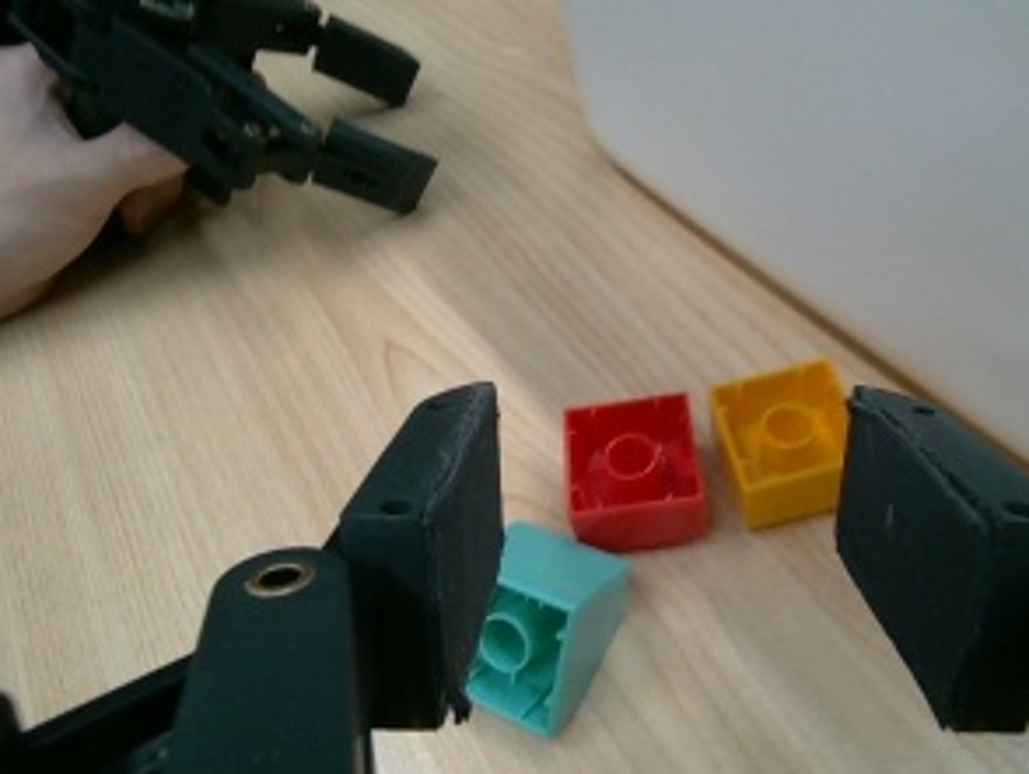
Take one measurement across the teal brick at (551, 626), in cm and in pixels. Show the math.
Actual span ≈ 4.1 cm
Edges: (527, 725), (572, 542)
Span in the image = √((572 - 527)² + (725 - 542)²) = 188 px
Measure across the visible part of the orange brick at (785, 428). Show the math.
Actual span ≈ 3.6 cm
Edges: (771, 373), (807, 515)
Span in the image = √((807 - 771)² + (515 - 373)²) = 146 px
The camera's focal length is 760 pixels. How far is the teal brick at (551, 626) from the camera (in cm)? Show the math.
Distance from the camera = focal length × actual span / span in the image = 760 × 4.1 / 188 = 16.6 cm
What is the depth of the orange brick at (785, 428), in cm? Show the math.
Distance from the camera = focal length × actual span / span in the image = 760 × 3.6 / 146 = 18.7 cm
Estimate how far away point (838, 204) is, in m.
0.181
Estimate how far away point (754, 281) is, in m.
0.241
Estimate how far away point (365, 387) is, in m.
0.241
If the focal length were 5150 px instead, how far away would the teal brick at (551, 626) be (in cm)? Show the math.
Distance from the camera = focal length × actual span / span in the image = 5150 × 4.1 / 188 = 112.3 cm
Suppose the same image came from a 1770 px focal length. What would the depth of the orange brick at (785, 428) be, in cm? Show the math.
Distance from the camera = focal length × actual span / span in the image = 1770 × 3.6 / 146 = 43.6 cm
